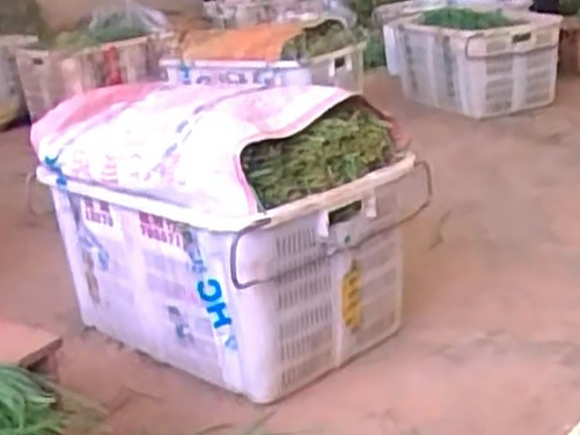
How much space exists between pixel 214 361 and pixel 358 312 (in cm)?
27.6

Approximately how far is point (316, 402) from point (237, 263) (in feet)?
1.076

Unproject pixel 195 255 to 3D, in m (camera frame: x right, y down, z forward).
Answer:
(-0.162, 0.064, 1.521)

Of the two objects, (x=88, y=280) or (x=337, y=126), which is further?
(x=88, y=280)

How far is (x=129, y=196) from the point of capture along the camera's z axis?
160.3 cm

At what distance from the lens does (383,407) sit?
153.2 cm

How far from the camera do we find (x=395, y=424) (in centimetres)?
148.4

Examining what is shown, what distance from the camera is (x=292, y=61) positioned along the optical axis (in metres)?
2.911

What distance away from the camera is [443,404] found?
1532 mm

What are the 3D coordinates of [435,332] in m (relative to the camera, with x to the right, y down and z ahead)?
(0.291, 0.228, 1.735)

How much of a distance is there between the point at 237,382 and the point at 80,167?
50.4 centimetres

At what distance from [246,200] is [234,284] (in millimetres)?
140

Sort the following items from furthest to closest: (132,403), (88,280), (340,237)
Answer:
(88,280), (132,403), (340,237)

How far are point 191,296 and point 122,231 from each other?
0.719ft

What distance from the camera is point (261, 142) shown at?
1.473m

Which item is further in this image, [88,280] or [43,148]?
[88,280]

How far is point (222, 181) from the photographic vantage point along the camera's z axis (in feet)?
4.606

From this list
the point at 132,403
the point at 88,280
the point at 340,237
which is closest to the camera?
the point at 340,237

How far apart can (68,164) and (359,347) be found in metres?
0.656

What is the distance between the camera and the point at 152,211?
1561 millimetres

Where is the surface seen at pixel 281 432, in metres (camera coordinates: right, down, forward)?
(-0.012, 0.360, 1.491)

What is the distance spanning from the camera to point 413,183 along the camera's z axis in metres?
1.635

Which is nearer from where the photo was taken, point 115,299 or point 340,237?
point 340,237
